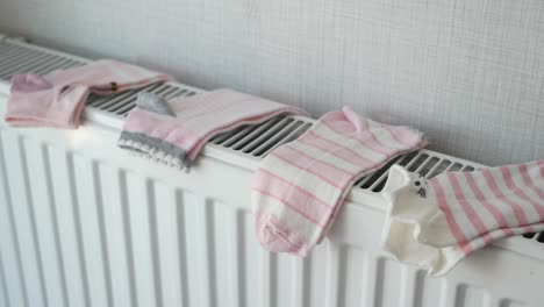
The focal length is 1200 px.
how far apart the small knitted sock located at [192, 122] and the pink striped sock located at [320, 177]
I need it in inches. roughly 5.0 inches
